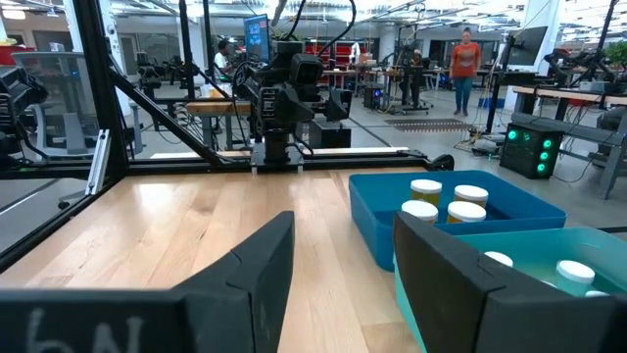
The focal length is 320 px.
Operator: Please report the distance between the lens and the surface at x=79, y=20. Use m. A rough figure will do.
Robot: 0.61m
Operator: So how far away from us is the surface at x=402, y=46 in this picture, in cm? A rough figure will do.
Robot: 426cm
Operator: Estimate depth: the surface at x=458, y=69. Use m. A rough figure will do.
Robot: 4.02m
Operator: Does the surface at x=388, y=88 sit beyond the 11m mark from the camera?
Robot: no
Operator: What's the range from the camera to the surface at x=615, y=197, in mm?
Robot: 2304mm
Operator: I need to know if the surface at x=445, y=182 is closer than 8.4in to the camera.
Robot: no
